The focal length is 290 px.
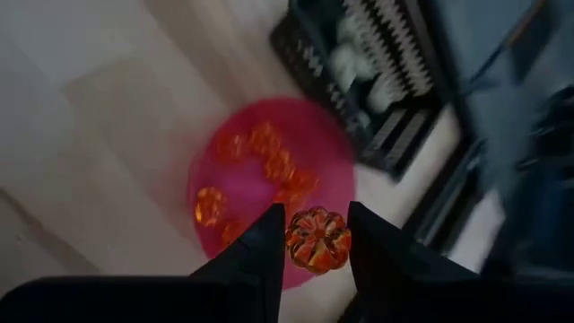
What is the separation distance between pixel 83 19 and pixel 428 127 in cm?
25.9

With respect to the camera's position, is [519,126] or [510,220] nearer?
[510,220]

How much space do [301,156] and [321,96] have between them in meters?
0.048

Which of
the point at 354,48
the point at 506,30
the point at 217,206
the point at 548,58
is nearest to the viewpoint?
the point at 217,206

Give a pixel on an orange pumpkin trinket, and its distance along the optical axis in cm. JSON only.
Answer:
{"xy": [317, 238], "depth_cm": 9.4}

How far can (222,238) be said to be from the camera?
0.647 feet

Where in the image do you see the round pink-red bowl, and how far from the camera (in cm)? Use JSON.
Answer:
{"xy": [268, 179], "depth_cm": 21.7}

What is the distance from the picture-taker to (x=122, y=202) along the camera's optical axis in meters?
0.168

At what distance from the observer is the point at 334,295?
0.263 meters

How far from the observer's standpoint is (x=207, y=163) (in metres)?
0.195

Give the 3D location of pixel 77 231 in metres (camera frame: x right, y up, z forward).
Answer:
(-0.113, -0.036, 0.156)

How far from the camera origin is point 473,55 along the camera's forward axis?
2377 mm

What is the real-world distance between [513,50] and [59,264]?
12.325ft

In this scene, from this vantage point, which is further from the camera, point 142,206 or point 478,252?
point 478,252

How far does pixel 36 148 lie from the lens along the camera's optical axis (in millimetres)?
146

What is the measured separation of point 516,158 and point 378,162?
3.498 meters

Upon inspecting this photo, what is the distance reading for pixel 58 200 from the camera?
151mm

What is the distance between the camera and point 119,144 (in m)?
0.167

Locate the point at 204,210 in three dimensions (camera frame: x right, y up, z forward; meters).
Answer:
(-0.055, -0.031, 0.194)
